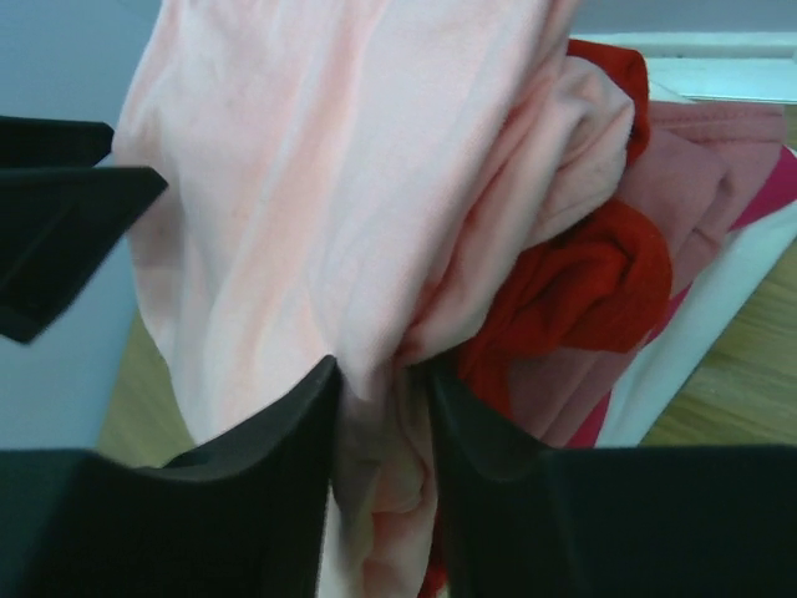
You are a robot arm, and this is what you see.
Along the camera's viewing axis, the pink cloth seen at x=364, y=156 is 0.145m out.
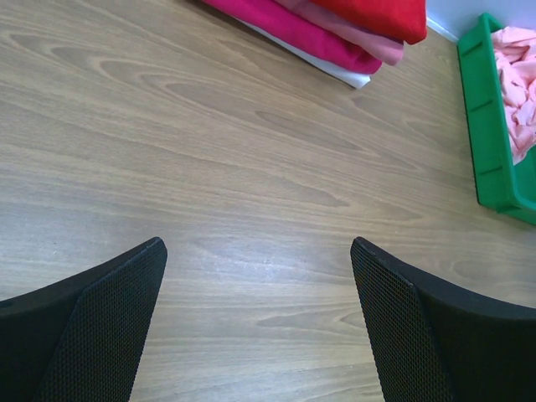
Along the camera's viewing axis, the cloth seen at x=266, y=14 is 0.345m out.
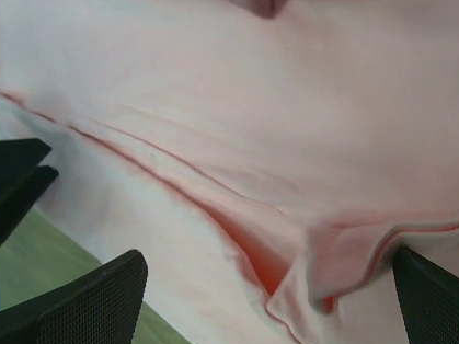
Along the camera's viewing axis, the cloth seen at x=440, y=110 is 0.161m out.
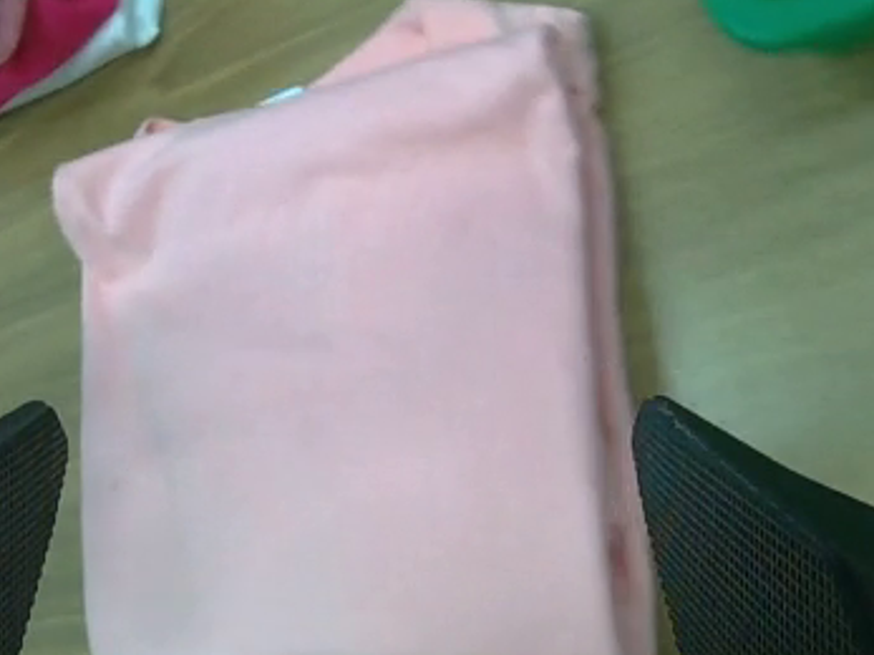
Along the camera's viewing axis, the pink cloth seen at x=361, y=489 is 0.322m out.
